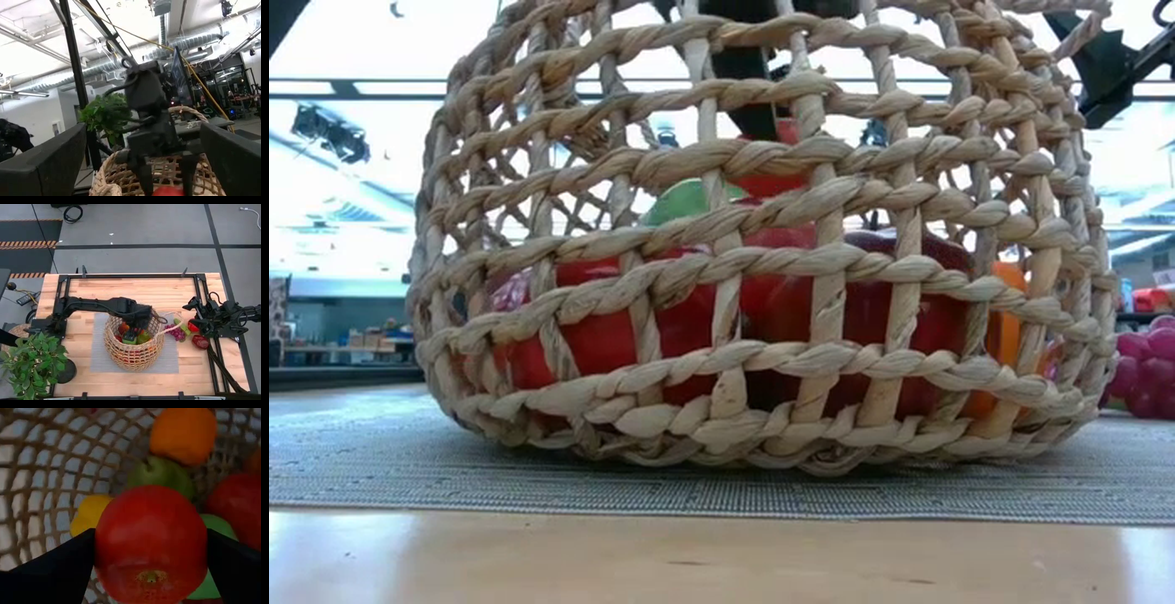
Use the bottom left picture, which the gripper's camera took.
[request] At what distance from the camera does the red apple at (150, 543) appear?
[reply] 3.7in.
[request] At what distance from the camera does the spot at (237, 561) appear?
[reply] 2.8in.
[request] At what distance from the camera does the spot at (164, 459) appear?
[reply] 7.3in.
